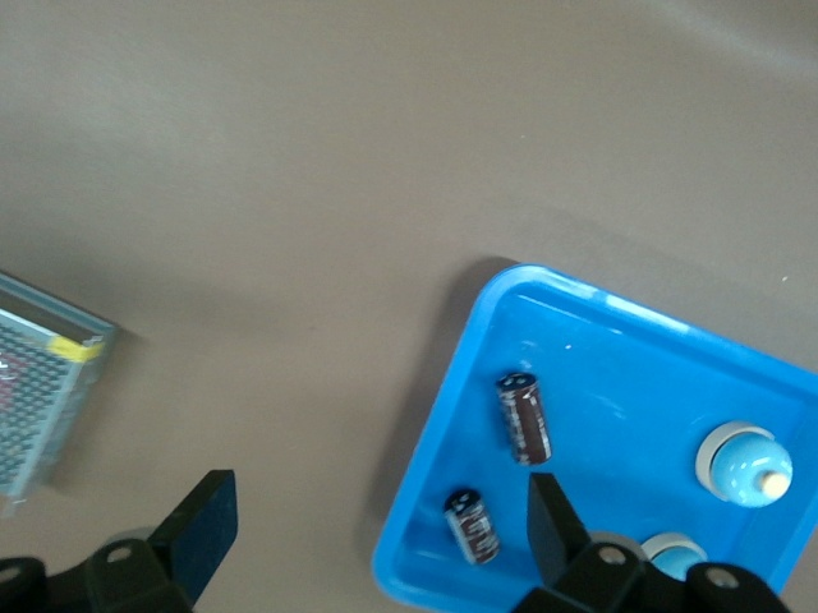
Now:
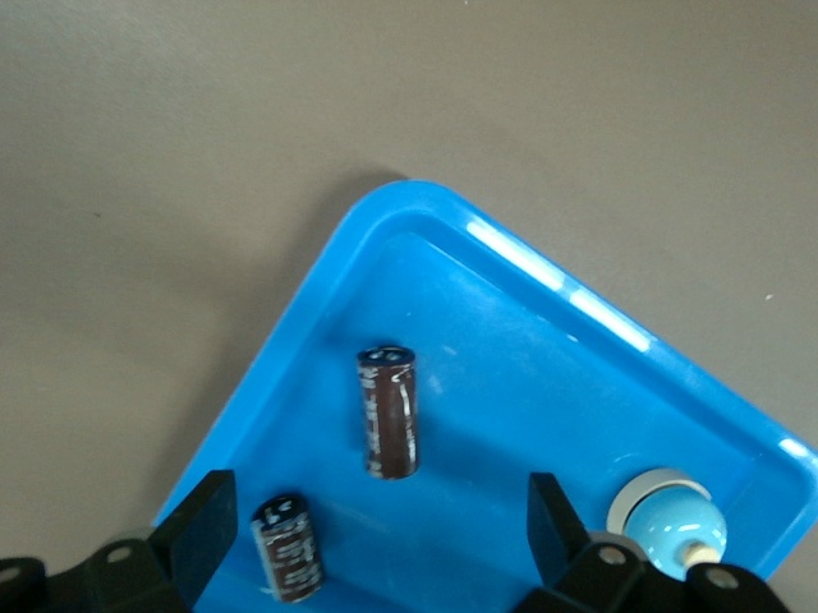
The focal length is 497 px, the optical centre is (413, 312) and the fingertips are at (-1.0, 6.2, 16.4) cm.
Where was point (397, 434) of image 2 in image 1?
[535, 433]
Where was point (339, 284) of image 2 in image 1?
[479, 344]
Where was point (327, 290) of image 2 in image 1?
[475, 348]
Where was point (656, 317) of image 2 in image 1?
[699, 312]
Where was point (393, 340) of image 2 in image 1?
[515, 368]
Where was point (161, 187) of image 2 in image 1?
[346, 299]
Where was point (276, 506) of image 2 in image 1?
[458, 498]
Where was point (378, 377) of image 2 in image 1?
[516, 397]
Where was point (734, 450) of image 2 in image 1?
[784, 399]
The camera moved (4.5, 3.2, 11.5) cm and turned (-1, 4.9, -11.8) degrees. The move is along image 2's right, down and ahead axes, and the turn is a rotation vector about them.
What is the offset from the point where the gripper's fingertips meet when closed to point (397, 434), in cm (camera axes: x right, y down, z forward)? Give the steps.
Same point in image 1: (535, 433)
Lens distortion: small
With the camera's turn undone = (535, 433) rotated by (1, -4.9, 11.8) degrees = (465, 440)
Shift in x = 465 - 397 = 68 px
Pixels from centre = 465 - 413 = 52 px
Depth = (focal length * move right - pixels from centre * move ahead) / shift = (497 * 4.5 - 52 * 11.5) / 68 = (2236.5 - 598) / 68 = 1638.5 / 68 = 24.1 cm
Right of the camera = (x - centre x) * depth / focal length = (397 - 413) * 24.1 / 497 = -0.8 cm
Down from the camera = (y - centre y) * depth / focal length = (434 - 312) * 24.1 / 497 = 5.9 cm
From the fingertips = (right, down, depth) - fingertips = (-0.8, 5.9, 24.1) - (-1.0, 6.2, 16.4) = (0.2, -0.3, 7.7) cm
Between the fingers? no
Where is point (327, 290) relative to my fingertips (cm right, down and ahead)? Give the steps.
Same point in image 1: (475, 348)
Lens distortion: small
With the camera's turn undone = (475, 348) rotated by (1, -4.9, 11.8) degrees = (425, 347)
Shift in x = 425 - 327 = 98 px
Pixels from centre = 425 - 413 = 12 px
Depth = (focal length * move right - pixels from centre * move ahead) / shift = (497 * 4.5 - 12 * 11.5) / 98 = (2236.5 - 138) / 98 = 2098.5 / 98 = 21.4 cm
Right of the camera = (x - centre x) * depth / focal length = (327 - 413) * 21.4 / 497 = -3.7 cm
Down from the camera = (y - centre y) * depth / focal length = (290 - 312) * 21.4 / 497 = -0.9 cm
From the fingertips = (right, down, depth) - fingertips = (-3.7, -0.9, 21.4) - (-1.0, 6.2, 16.4) = (-2.7, -7.1, 5.0) cm
Between the fingers? no
